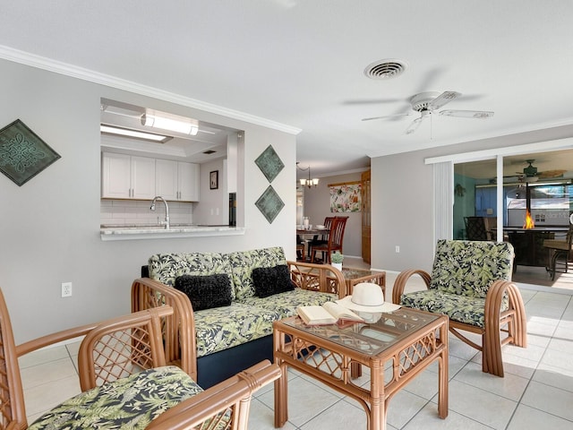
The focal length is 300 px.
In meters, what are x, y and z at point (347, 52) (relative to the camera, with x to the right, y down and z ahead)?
(0.48, -1.28, 2.36)

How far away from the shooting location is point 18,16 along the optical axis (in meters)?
1.95

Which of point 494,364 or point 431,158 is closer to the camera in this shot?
point 494,364

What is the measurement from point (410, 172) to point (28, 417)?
18.5 feet

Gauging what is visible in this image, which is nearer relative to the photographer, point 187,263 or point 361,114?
point 187,263

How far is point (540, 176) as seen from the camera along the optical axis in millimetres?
4508

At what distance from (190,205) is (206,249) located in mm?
3153

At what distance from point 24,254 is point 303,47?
8.95 ft

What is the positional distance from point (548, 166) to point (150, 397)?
5662 millimetres

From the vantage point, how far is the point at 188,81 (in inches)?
112

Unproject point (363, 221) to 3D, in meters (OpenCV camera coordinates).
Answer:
(1.91, 0.17, 7.51)

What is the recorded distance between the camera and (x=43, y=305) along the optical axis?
2.46 metres

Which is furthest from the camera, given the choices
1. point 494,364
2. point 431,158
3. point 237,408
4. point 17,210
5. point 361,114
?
point 431,158

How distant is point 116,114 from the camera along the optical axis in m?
3.62

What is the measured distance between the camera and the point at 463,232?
510 centimetres

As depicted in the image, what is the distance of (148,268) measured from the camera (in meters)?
2.30

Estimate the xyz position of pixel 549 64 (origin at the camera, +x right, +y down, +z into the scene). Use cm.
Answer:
(224, -128, 256)

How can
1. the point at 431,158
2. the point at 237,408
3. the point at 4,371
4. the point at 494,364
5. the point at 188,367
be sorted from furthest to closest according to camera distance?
the point at 431,158
the point at 494,364
the point at 188,367
the point at 4,371
the point at 237,408

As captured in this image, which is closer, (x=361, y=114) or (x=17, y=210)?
(x=17, y=210)

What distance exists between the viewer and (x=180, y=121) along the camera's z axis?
335 cm

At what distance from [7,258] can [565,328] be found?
4915 mm

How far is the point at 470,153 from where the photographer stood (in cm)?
481

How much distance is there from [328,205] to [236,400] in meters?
8.06
